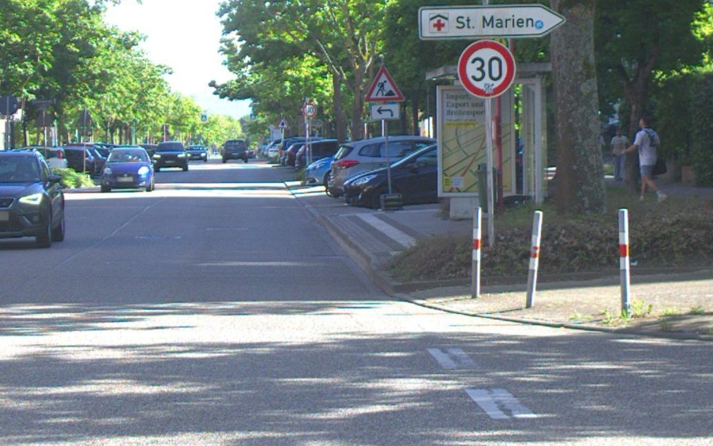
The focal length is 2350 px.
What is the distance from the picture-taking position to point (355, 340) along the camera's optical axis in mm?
17811

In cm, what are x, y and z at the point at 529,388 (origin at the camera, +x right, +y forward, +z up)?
(103, 1408, -98)

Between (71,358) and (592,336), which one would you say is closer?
(71,358)

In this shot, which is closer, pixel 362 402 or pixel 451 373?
pixel 362 402

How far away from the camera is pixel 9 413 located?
13.0 m

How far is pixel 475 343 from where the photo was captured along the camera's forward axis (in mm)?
17524

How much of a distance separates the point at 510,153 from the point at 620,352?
2288 cm

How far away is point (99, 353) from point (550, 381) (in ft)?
12.7

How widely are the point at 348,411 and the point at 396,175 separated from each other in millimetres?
35993

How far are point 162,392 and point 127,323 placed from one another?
588cm

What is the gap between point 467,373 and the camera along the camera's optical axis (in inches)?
597

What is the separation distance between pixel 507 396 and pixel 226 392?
67.7 inches

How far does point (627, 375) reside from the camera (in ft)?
49.5

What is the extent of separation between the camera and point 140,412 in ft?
42.5

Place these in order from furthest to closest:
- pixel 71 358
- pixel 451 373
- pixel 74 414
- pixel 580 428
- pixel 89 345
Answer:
pixel 89 345, pixel 71 358, pixel 451 373, pixel 74 414, pixel 580 428

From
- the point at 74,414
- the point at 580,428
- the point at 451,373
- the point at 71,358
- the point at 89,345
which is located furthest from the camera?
the point at 89,345

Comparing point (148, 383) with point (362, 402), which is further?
point (148, 383)

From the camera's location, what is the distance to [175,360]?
16200 millimetres

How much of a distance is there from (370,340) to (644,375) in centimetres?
328

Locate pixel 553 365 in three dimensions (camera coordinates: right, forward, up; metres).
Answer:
(1.31, 15.70, -0.94)

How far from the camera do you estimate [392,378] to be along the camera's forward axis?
14848 mm

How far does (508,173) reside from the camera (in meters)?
34.8

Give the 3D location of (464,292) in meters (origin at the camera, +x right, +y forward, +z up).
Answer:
(1.07, 23.42, -0.68)
